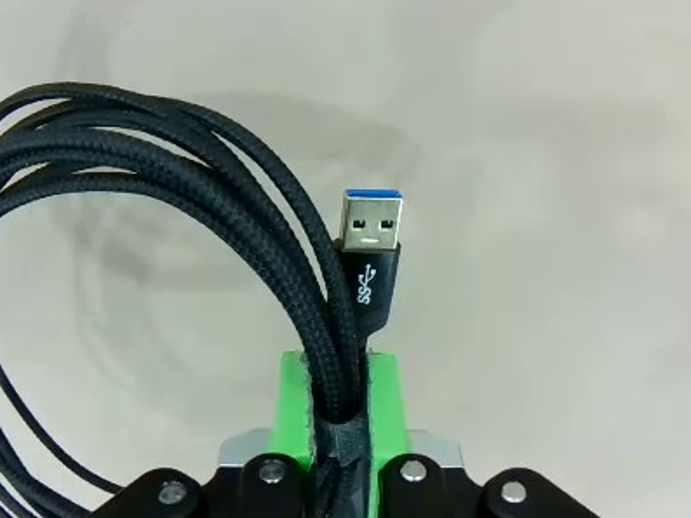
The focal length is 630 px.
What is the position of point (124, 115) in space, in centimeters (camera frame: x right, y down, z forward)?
(-5.0, -3.3, 13.3)

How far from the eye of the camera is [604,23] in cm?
23.5

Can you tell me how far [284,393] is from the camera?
128 mm

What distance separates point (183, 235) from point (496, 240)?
0.132 meters

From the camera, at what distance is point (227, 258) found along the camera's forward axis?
0.253 metres

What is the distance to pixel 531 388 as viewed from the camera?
0.985 feet

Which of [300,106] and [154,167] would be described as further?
[300,106]

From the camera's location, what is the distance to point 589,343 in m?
0.295

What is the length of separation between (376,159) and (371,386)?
0.435 feet

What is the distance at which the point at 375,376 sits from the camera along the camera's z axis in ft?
0.439

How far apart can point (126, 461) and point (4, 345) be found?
0.274 feet

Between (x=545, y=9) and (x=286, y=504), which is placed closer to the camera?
(x=286, y=504)

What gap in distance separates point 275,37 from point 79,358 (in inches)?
6.43

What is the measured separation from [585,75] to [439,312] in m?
0.121

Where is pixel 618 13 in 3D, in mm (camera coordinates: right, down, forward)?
(117, -103, 234)

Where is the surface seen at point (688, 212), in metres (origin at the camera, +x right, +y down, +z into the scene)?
(0.168, -0.022, 0.275)

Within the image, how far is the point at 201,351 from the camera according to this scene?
0.268 meters

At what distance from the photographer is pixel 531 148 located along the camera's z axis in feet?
0.827

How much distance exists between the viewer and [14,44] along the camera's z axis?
0.208 meters

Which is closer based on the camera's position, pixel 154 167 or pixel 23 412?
pixel 154 167

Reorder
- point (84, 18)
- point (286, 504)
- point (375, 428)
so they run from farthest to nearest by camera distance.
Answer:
point (84, 18) → point (375, 428) → point (286, 504)

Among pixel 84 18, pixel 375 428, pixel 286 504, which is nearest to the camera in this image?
pixel 286 504
